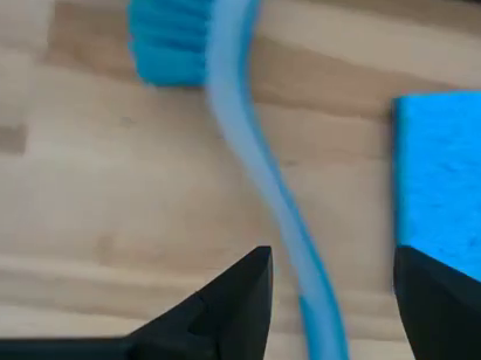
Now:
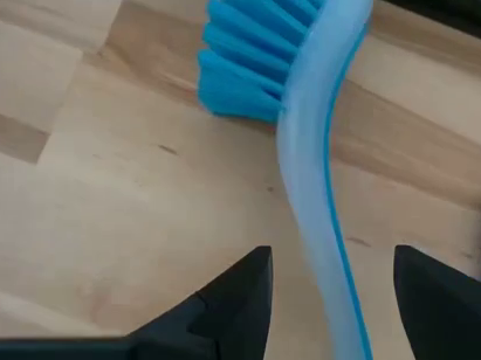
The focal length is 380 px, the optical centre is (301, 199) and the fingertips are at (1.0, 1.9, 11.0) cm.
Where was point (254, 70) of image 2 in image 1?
[178, 46]
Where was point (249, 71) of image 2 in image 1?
[174, 47]
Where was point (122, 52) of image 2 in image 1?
[66, 48]
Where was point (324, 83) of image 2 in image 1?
[234, 45]
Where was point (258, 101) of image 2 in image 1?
[186, 69]
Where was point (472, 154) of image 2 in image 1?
[365, 77]
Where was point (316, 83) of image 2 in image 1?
[228, 46]
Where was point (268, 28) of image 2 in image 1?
[181, 12]
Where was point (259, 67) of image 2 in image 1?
[180, 43]
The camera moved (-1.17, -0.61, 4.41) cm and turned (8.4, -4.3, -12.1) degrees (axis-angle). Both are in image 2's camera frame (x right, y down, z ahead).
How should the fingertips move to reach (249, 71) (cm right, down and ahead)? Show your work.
In image 1: (174, 47)
Lens distortion: small, but the parallax is too slight for a reliable depth
Depth by eye ≈ 11.8 cm
Right of the camera = (x − centre x) × depth ÷ focal length = (249 − 301) × 11.8 ÷ 380 = -1.6 cm
Down from the camera = (y − centre y) × depth ÷ focal length = (71 − 199) × 11.8 ÷ 380 = -4.0 cm
Offset = (right, down, depth) − fingertips = (-1.6, -4.0, 11.8) − (1.0, 1.9, 11.0) = (-2.6, -5.9, 0.8) cm
Would the fingertips close on that exact spot? no
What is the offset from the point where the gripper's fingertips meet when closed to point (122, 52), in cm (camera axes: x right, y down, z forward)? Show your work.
In image 1: (66, 48)
Lens distortion: small
Without the rotation = (66, 48) rotated by (-8.4, 4.3, 12.1) degrees = (142, 75)
Parallax in y = 75 − 52 = 23 px
Pixels from centre = 75 − 199 = -124 px
Depth = (focal length × move down − pixels from centre × move ahead) ÷ parallax = (380 × (-0.61) − (-124) × 4.41) ÷ 23 = (-231.8 − (-546.84)) ÷ 23 = 315.04 ÷ 23 = 13.7 cm
Right of the camera = (x − centre x) × depth ÷ focal length = (122 − 301) × 13.7 ÷ 380 = -6.5 cm
Down from the camera = (y − centre y) × depth ÷ focal length = (52 − 199) × 13.7 ÷ 380 = -5.3 cm
Offset = (right, down, depth) − fingertips = (-6.5, -5.3, 13.7) − (1.0, 1.9, 11.0) = (-7.5, -7.2, 2.7) cm
Would the fingertips close on that exact spot? no
